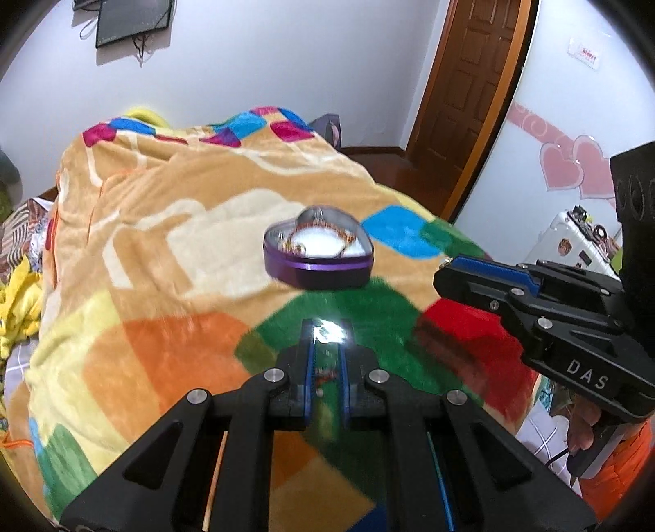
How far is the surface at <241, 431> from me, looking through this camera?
about 5.4 cm
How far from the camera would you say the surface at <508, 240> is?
about 96.8 cm
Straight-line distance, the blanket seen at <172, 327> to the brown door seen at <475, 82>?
about 209.4 cm
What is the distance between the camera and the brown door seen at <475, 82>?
about 122.8 cm
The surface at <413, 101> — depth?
about 177.0 cm
